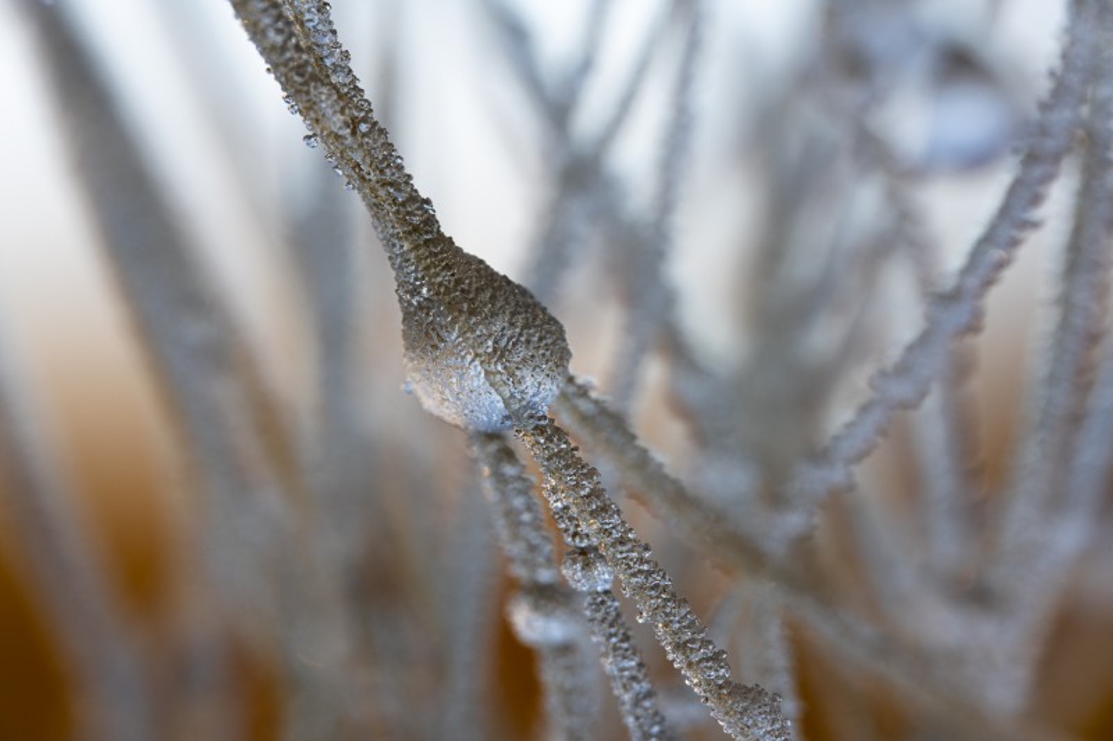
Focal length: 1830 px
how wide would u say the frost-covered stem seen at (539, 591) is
Approx. 0.2 centimetres

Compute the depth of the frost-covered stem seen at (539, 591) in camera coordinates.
Approx. 6.3 centimetres

